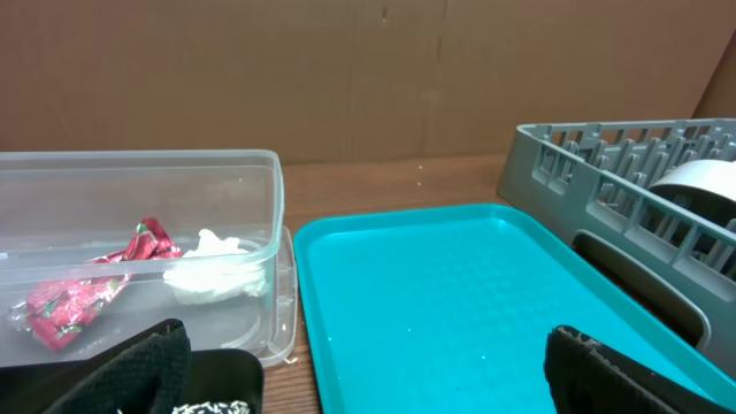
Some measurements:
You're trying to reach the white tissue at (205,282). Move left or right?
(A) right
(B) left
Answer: (B)
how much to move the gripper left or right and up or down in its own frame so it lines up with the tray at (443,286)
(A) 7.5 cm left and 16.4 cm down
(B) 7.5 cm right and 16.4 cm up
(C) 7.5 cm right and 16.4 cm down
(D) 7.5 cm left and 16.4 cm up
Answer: (C)
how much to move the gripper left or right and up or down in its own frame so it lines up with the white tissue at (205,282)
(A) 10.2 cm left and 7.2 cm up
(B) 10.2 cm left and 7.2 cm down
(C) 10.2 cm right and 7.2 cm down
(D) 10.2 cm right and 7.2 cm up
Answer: (B)
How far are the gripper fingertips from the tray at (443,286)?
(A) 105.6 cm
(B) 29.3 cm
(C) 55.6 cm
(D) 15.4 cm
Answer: (B)
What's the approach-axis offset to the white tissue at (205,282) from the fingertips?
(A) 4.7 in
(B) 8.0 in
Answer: (A)
